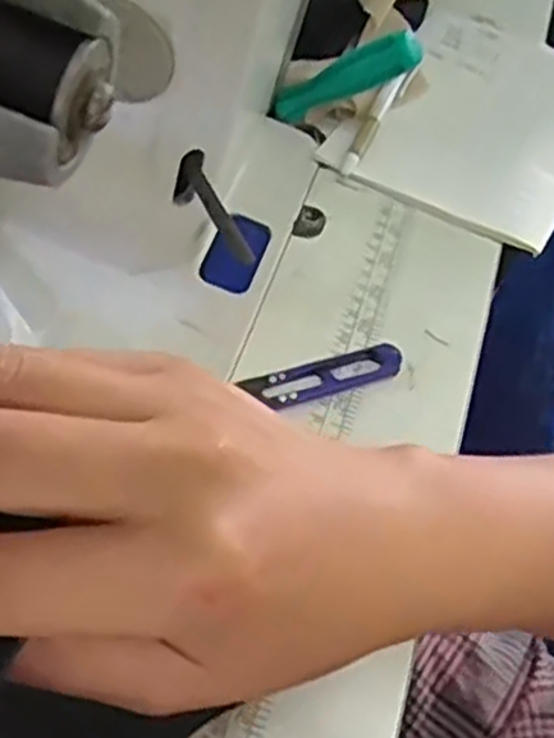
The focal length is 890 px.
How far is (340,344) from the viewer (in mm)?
455

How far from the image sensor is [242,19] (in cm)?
35.7

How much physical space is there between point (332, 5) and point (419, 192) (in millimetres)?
160

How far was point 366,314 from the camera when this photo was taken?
1.542 ft

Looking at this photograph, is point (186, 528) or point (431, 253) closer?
point (186, 528)

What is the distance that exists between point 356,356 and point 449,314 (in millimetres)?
130

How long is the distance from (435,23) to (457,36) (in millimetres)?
18

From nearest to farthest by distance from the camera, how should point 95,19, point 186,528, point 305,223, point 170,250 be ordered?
1. point 95,19
2. point 186,528
3. point 170,250
4. point 305,223

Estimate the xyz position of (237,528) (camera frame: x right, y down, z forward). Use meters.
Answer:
(-0.008, 0.030, 0.172)

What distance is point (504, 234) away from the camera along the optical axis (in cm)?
50.1

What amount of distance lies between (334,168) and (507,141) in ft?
0.361

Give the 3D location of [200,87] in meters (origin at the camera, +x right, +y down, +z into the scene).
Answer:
(-0.032, -0.117, 0.366)

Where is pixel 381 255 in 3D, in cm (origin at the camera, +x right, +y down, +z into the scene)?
(5.8, -6.3, 49.4)

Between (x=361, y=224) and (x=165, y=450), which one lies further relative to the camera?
(x=361, y=224)

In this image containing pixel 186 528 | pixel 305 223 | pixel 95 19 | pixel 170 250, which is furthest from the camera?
pixel 305 223

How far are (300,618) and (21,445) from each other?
7.0 centimetres

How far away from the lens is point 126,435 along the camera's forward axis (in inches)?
6.86

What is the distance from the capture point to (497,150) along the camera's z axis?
1.780 feet

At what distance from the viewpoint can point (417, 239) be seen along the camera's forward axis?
0.534 metres

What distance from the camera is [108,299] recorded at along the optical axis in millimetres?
446

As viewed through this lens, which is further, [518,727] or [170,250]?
[518,727]

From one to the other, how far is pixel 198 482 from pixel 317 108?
1.330ft

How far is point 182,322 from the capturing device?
449 mm
